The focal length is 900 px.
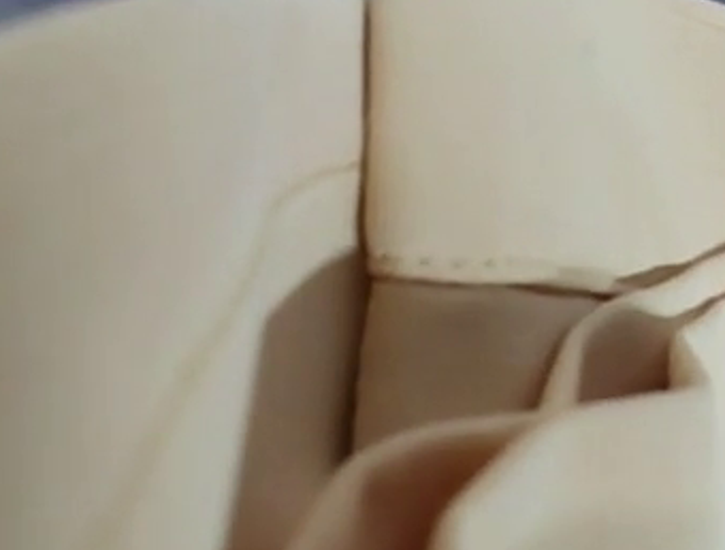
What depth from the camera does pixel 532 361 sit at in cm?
10.4

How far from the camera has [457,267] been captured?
104 mm

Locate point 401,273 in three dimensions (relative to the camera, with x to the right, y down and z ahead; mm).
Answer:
(4, 0, 102)

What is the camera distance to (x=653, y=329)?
106mm

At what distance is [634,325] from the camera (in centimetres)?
10.7

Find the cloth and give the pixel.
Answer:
(190, 514)

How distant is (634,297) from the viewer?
108mm

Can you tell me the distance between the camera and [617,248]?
0.361ft

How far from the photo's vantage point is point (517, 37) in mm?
110

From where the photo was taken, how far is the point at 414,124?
0.104 m

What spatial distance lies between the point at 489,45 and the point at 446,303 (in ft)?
0.108

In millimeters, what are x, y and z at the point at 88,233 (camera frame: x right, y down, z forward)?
(-27, -5, 87)
